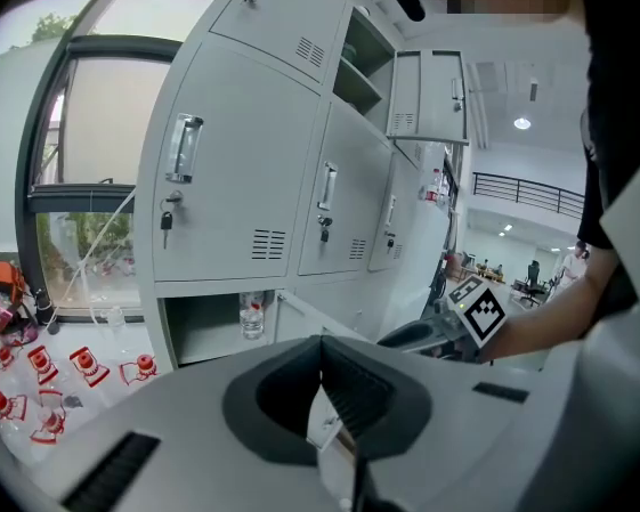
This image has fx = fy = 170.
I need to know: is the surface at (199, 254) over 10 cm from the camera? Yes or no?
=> Yes.
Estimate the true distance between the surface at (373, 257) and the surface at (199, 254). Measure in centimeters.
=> 52.4 cm.
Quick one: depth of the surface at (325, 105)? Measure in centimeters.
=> 31.4 cm.
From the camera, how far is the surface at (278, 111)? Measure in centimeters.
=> 26.2 cm.
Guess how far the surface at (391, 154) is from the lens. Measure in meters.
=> 0.509 m.
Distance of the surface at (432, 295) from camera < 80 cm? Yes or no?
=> No.
